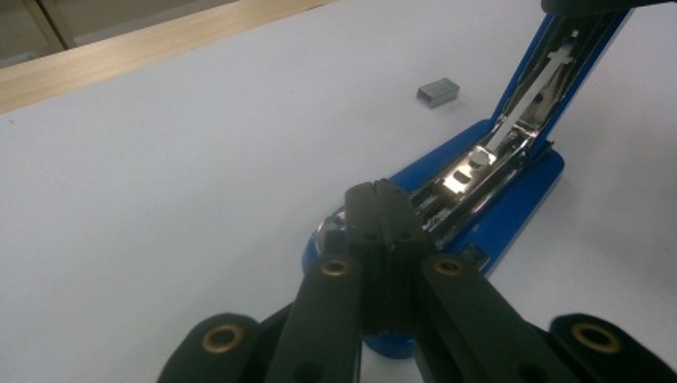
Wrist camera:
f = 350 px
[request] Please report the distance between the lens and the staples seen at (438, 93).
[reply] 20.9 cm
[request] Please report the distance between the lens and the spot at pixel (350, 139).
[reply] 18.8 cm
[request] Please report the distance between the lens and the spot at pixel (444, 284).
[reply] 6.7 cm
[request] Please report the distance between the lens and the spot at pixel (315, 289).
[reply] 6.7 cm
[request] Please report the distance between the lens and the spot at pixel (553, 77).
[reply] 13.1 cm
